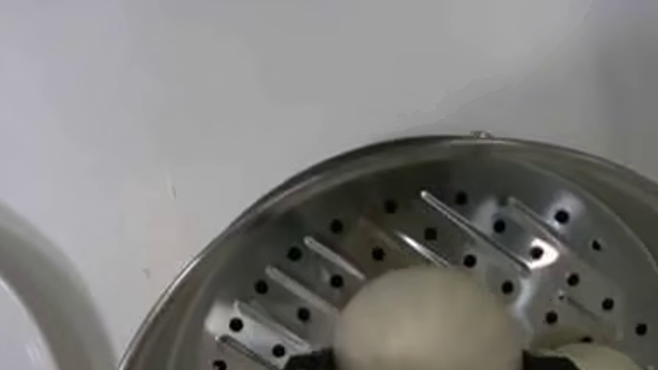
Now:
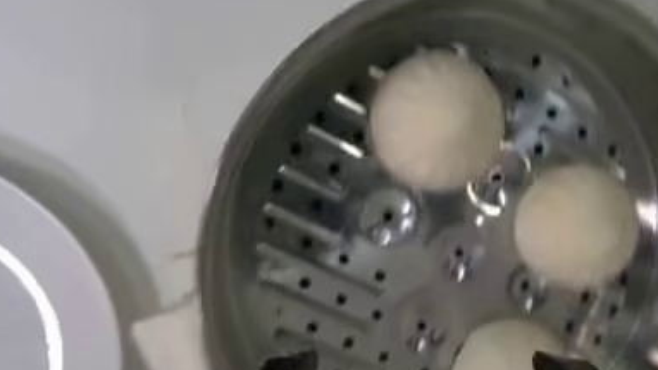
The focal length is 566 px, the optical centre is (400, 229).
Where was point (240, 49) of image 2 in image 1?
[245, 131]
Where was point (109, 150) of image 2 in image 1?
[89, 222]
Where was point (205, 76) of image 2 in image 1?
[204, 156]
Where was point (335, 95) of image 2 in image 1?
[315, 232]
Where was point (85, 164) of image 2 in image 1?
[62, 233]
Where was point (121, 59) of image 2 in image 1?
[116, 127]
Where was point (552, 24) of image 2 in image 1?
[584, 184]
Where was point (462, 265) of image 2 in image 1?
out of view
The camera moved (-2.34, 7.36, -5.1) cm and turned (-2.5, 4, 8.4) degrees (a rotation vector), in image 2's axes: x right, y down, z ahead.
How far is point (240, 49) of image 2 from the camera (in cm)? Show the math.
Match in image 1: (245, 131)
Lens distortion: small
Corrected for the turn = (245, 131) rotated by (2.5, -4, -8.4) degrees = (185, 130)
Parallax in y = 130 − 49 = 81 px
Pixels from centre = 130 − 229 = -99 px
Depth = (focal length × move down − pixels from centre × move ahead) ÷ parallax = (566 × 7.36 − (-99) × (-5.1)) ÷ 81 = (4165.76 − 504.9) ÷ 81 = 3660.86 ÷ 81 = 45.2 cm
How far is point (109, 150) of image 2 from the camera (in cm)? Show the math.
Match in image 1: (89, 222)
Lens distortion: small
Corrected for the turn = (89, 222) rotated by (2.5, -4, -8.4) degrees = (36, 247)
Parallax in y = 247 − 150 = 97 px
Pixels from centre = 247 − 229 = 18 px
Depth = (focal length × move down − pixels from centre × move ahead) ÷ parallax = (566 × 7.36 − 18 × (-5.1)) ÷ 97 = (4165.76 − (-91.8)) ÷ 97 = 4257.56 ÷ 97 = 43.9 cm
